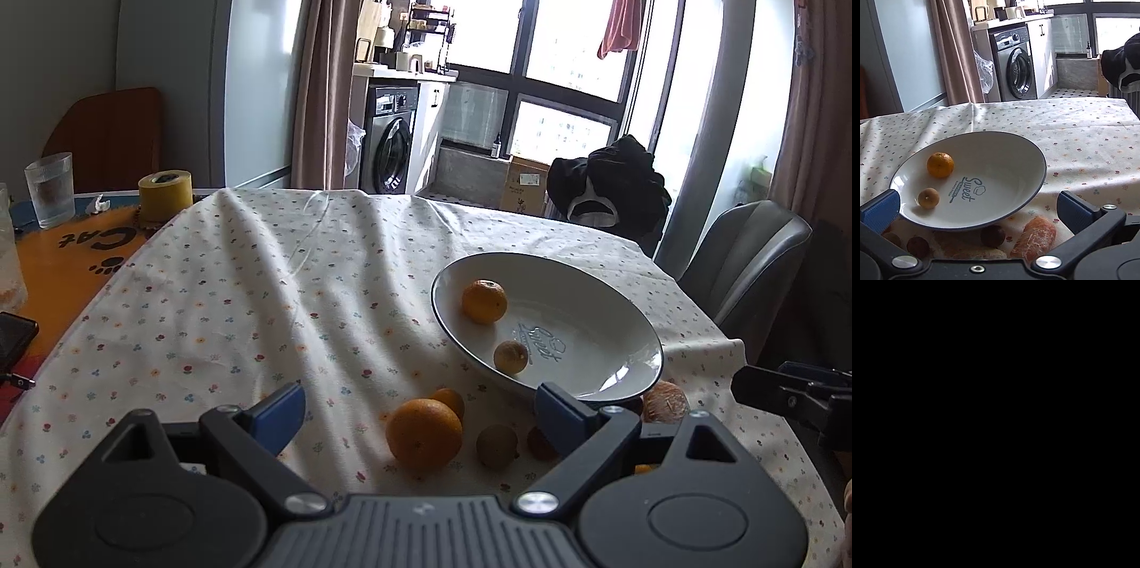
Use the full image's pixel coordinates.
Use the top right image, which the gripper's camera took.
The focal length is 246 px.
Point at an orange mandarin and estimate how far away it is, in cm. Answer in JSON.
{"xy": [940, 164], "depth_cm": 34.9}
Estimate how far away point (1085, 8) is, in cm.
232.4
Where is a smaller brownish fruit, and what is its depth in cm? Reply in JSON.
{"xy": [927, 198], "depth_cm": 29.4}
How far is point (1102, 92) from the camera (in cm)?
225.7
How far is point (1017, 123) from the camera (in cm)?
49.7
